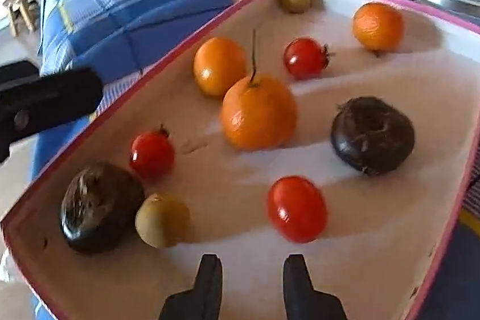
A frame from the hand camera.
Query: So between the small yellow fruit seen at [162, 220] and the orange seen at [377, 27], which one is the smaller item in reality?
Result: the small yellow fruit
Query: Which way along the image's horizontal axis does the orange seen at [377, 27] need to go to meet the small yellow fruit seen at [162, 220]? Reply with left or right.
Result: left
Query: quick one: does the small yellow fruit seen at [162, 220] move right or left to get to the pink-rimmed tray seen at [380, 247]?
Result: right
